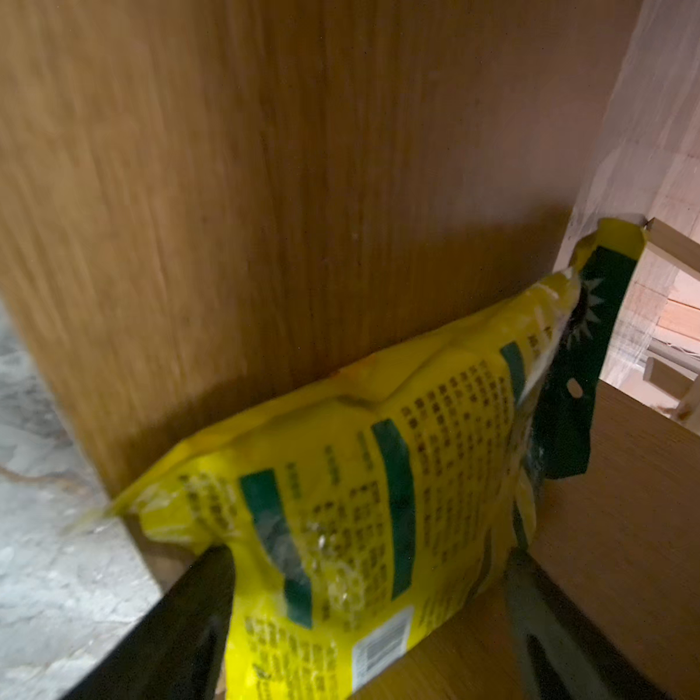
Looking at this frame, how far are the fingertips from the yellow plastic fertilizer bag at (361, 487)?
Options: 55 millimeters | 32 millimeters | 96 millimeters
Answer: 32 millimeters
